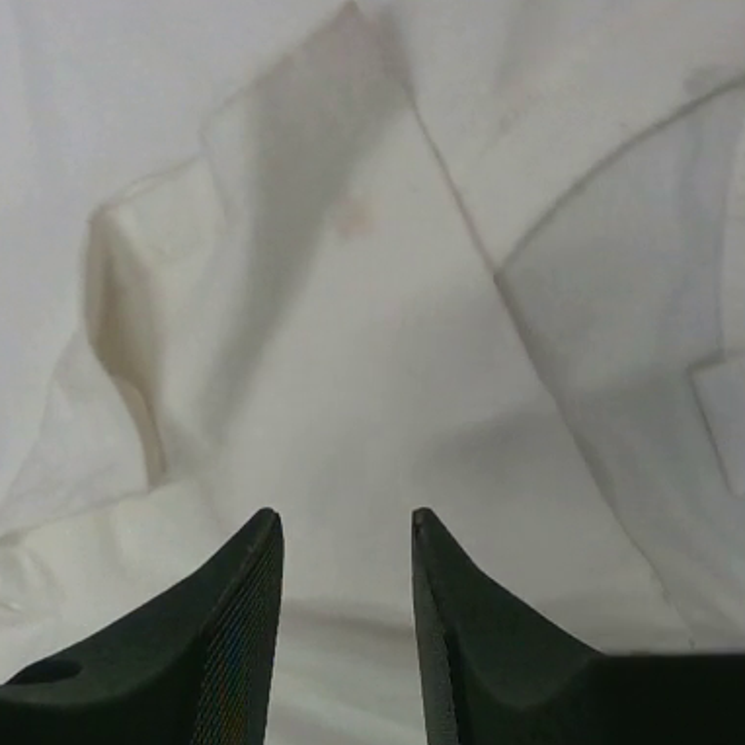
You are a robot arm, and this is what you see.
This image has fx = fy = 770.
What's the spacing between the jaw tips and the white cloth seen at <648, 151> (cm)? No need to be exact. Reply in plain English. Straight-line range from the fingertips to the white cloth seen at <648, 151>: 11 centimetres.
